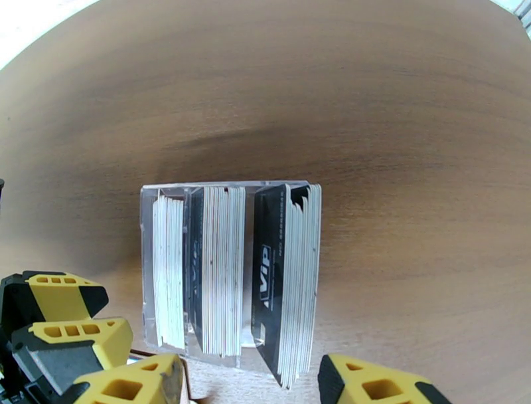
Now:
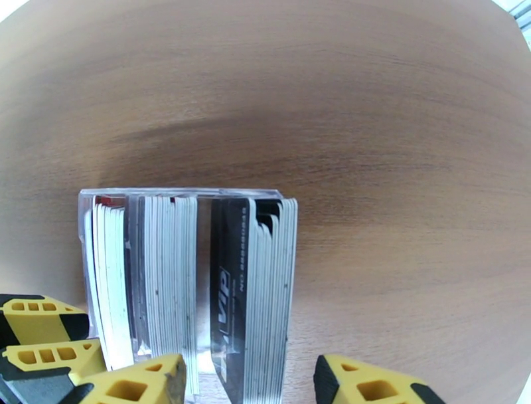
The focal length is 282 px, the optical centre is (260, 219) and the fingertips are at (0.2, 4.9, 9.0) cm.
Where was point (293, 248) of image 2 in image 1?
[319, 221]
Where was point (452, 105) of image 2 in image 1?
[459, 109]
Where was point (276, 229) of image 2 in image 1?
[306, 206]
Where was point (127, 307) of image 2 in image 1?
[182, 280]
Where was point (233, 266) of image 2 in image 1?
[273, 239]
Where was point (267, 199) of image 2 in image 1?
[299, 187]
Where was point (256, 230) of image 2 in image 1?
[291, 207]
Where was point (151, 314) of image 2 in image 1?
[205, 281]
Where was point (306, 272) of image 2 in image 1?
[335, 258]
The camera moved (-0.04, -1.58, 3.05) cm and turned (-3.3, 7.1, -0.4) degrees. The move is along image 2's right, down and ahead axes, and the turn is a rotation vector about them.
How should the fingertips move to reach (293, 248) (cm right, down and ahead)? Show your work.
Same point in image 1: (319, 221)
Lens distortion: small
With the camera's turn undone = (319, 221) rotated by (3.3, -7.1, 0.4) degrees = (283, 205)
Shift in y = 205 - 248 = -43 px
Pixels from centre = 205 - 219 = -14 px
Depth = (focal length * move down - pixels from centre * move ahead) / shift = (282 * (-1.58) - (-14) * 3.05) / (-43) = (-445.56 - (-42.7)) / (-43) = -402.86 / (-43) = 9.4 cm
Right of the camera = (x - centre x) * depth / focal length = (293 - 260) * 9.4 / 282 = 1.1 cm
Down from the camera = (y - centre y) * depth / focal length = (248 - 219) * 9.4 / 282 = 1.0 cm
Offset = (right, down, depth) - fingertips = (1.1, 1.0, 9.4) - (0.2, 4.9, 9.0) = (0.9, -3.9, 0.4) cm
Would closing now pinch that exact spot? no
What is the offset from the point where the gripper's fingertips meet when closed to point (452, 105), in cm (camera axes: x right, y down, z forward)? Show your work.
Same point in image 1: (459, 109)
Lens distortion: too large to triangulate
Depth ≈ 16.5 cm
Right of the camera ≈ 15.2 cm
Down from the camera ≈ -9.1 cm
Offset = (right, down, depth) - fingertips = (15.2, -9.1, 16.5) - (0.2, 4.9, 9.0) = (15.0, -14.0, 7.5) cm
Would closing now pinch that exact spot? no
